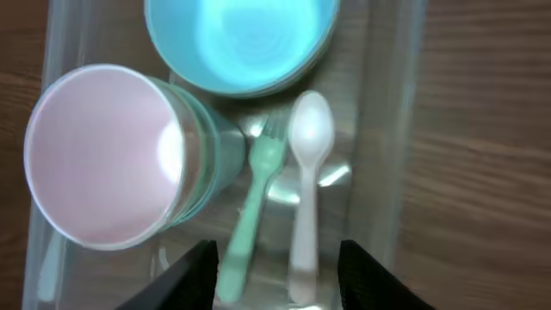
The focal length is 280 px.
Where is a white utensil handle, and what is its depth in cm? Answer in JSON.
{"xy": [303, 270], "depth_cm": 22.2}
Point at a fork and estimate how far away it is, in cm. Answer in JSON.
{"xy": [269, 150], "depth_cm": 22.3}
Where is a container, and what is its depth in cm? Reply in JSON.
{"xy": [79, 278], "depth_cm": 26.6}
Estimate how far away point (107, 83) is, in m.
0.119
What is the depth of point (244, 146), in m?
0.224
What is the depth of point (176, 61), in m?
0.179
